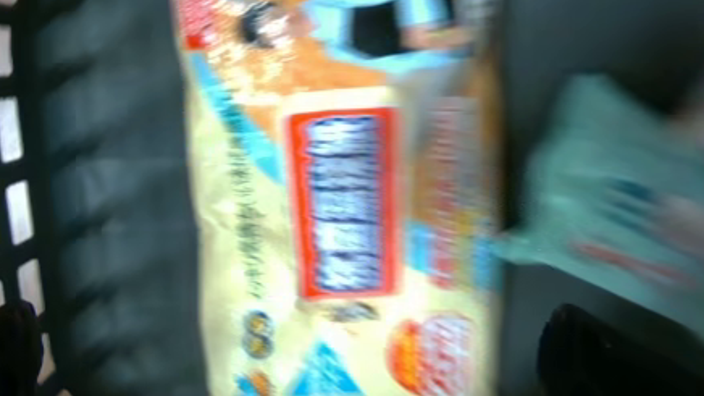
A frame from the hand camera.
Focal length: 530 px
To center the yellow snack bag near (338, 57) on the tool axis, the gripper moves 2 cm to the right and 2 cm up.
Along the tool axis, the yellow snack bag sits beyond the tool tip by 12 cm.
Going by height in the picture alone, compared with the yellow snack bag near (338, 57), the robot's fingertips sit lower.
